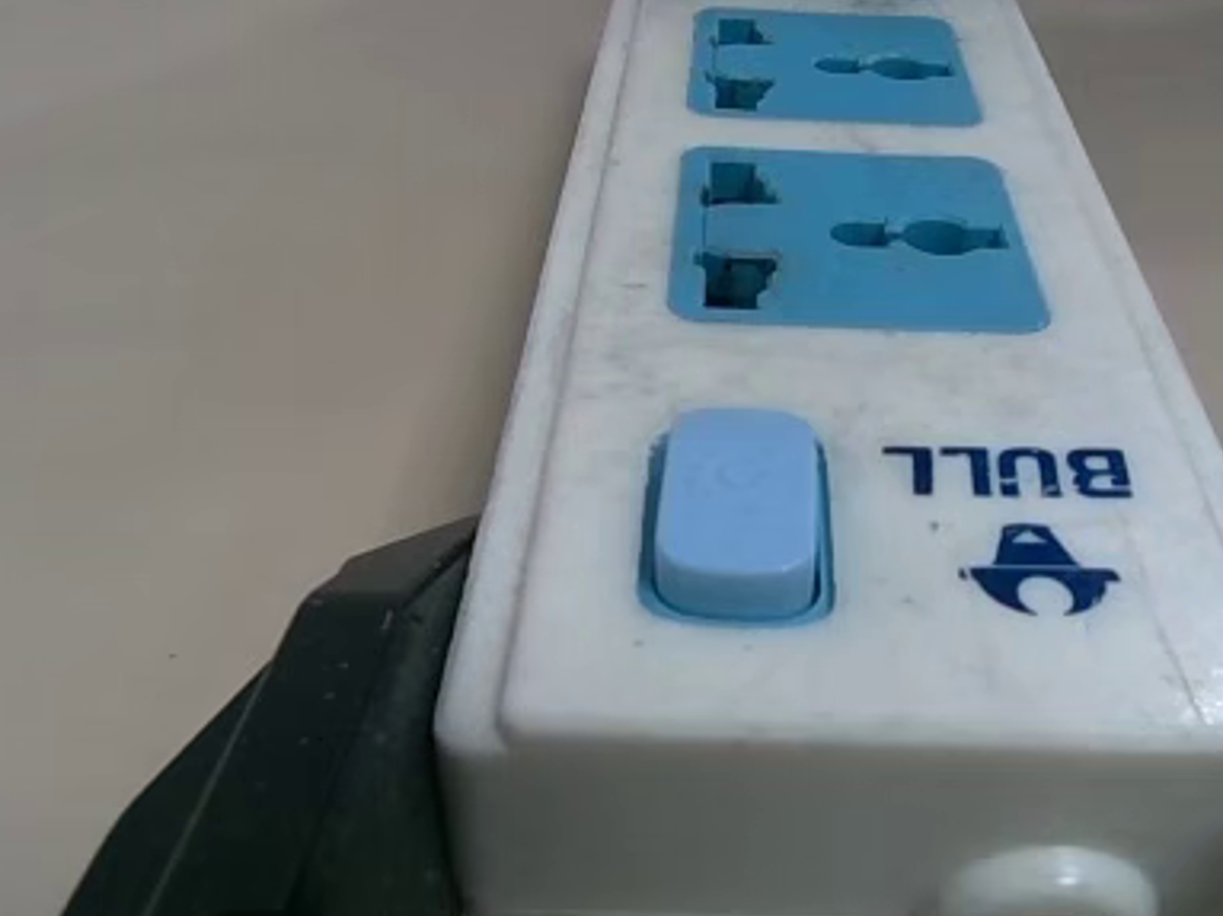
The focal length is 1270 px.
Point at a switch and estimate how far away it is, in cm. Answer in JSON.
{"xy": [742, 467], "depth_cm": 8.5}
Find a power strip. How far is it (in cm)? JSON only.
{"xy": [876, 643], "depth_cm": 7.9}
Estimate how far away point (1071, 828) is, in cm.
7.8
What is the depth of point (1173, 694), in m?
0.076
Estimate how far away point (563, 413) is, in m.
0.095
